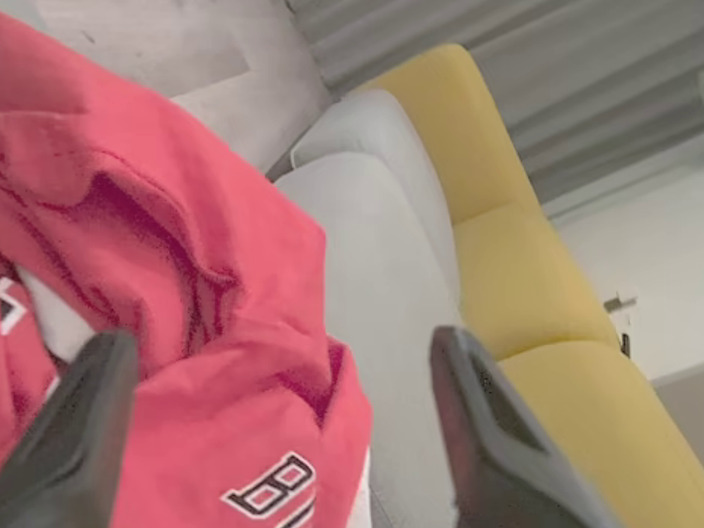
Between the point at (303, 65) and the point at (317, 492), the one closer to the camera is the point at (317, 492).
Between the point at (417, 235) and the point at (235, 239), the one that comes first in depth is the point at (235, 239).
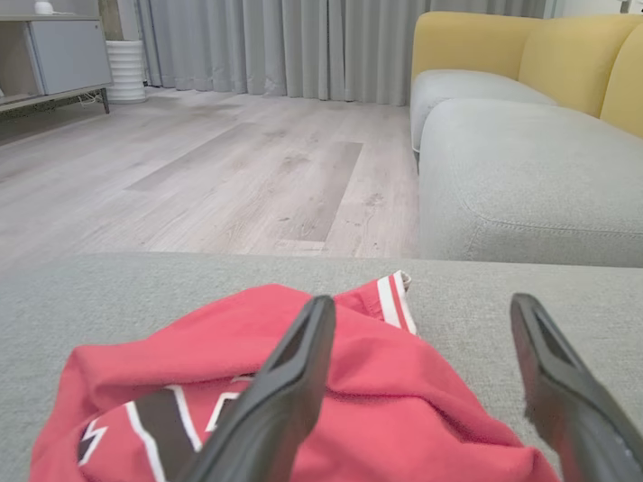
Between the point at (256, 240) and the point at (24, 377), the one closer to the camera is the point at (24, 377).
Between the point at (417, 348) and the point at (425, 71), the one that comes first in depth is the point at (417, 348).
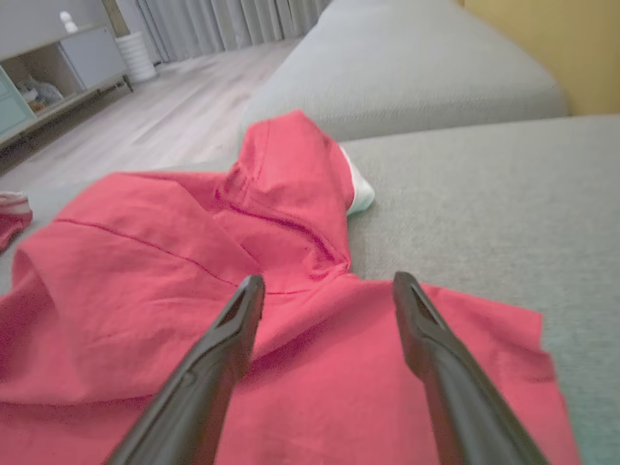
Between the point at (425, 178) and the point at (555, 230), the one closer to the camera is the point at (555, 230).
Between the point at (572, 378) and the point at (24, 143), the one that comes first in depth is the point at (572, 378).
